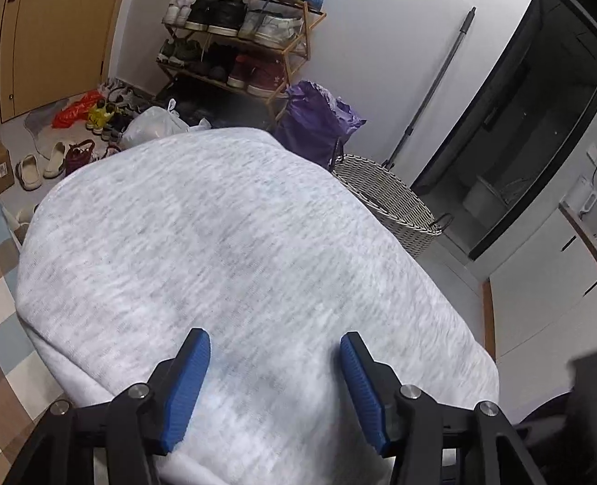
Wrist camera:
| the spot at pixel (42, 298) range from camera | 3.2 inches. |
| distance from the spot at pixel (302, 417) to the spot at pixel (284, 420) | 0.3 inches. |
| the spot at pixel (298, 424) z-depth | 3.6 inches. |
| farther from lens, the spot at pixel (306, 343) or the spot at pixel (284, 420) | The spot at pixel (306, 343). |
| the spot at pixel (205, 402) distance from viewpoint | 3.4 inches. |
